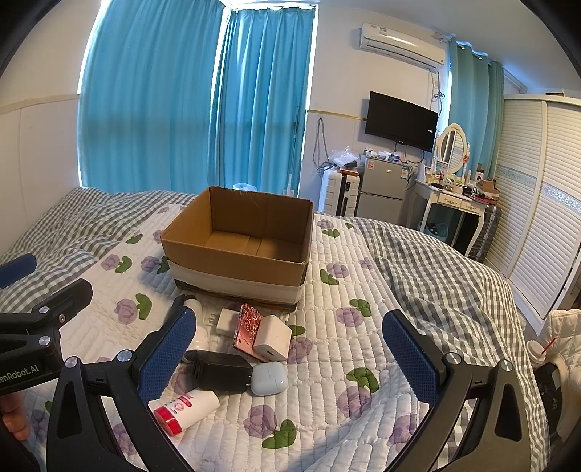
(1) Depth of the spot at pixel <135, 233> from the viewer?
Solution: 41.9 centimeters.
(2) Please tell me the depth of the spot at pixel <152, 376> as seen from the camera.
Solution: 6.0 centimeters.
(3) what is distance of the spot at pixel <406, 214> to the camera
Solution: 203.3 centimeters.
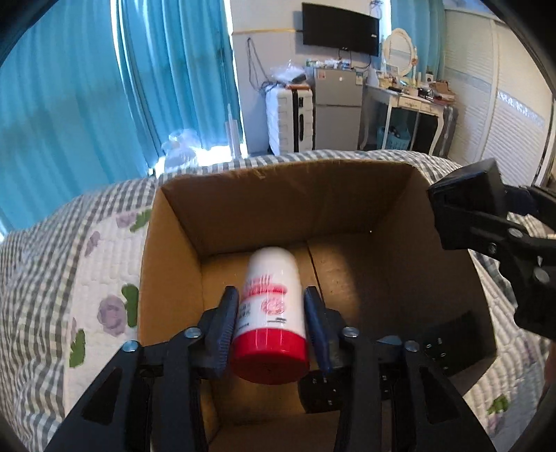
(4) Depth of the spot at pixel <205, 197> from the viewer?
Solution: 14.8 centimeters.
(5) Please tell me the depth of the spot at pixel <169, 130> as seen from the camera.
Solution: 164.3 centimeters.
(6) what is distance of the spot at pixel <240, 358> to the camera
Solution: 7.4 centimeters.
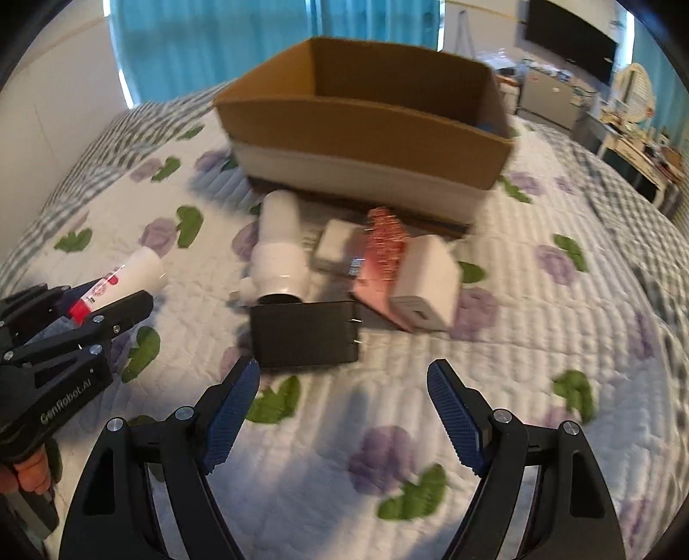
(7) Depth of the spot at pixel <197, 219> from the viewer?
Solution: 21.9 centimeters.
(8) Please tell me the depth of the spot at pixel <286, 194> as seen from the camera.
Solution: 20.9 centimeters.
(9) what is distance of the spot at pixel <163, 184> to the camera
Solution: 22.5 centimeters.
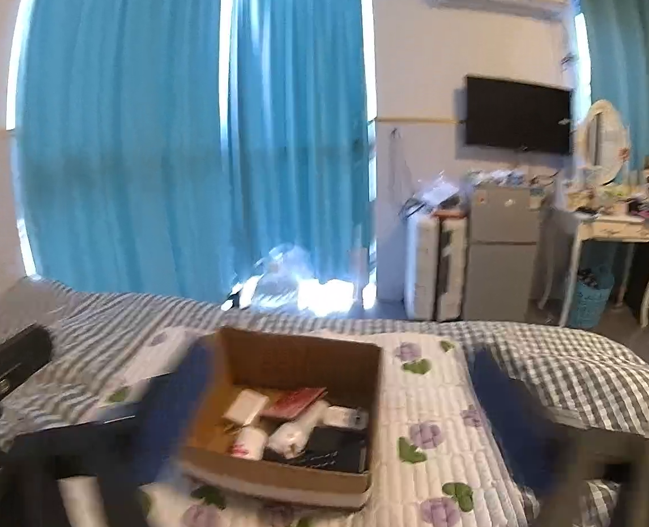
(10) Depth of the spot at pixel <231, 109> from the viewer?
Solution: 211.4 centimeters.
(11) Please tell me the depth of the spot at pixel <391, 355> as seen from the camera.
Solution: 53.5 centimeters.
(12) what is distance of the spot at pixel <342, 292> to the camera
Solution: 240.8 centimeters.
